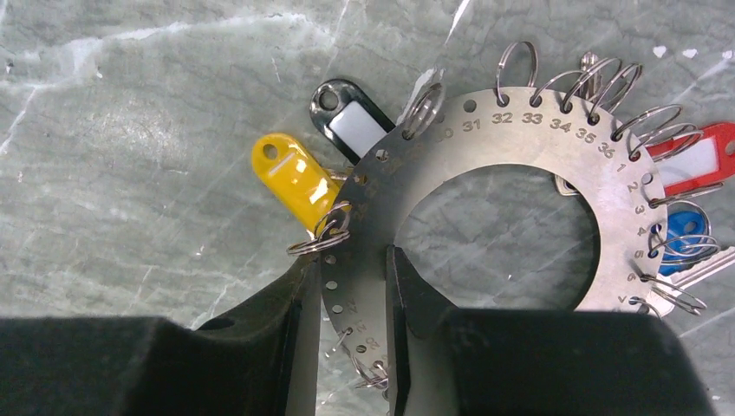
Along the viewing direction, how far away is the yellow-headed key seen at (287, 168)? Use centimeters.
14.3 centimeters

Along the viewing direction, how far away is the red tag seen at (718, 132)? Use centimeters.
14.1 centimeters

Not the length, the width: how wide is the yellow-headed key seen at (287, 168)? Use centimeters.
2.1 centimeters

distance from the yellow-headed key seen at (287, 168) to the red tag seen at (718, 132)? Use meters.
0.164 meters

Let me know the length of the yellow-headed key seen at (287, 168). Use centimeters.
3.7 centimeters

